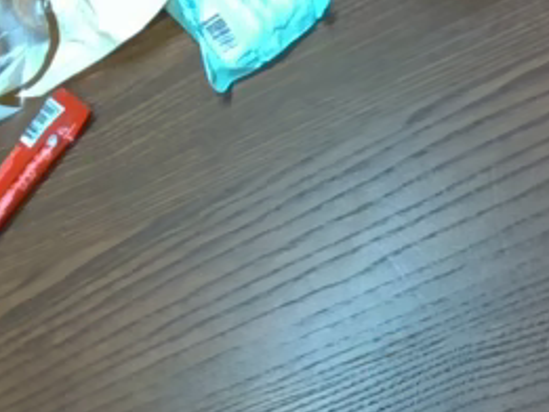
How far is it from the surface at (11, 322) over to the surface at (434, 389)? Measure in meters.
roughly 0.239 meters

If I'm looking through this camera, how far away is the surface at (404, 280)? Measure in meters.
roughly 0.338 meters

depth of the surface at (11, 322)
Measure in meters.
roughly 0.386 meters

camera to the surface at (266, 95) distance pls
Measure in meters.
roughly 0.393 meters

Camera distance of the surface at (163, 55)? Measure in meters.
roughly 0.420 meters

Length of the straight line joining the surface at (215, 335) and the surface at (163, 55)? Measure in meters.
roughly 0.176 meters

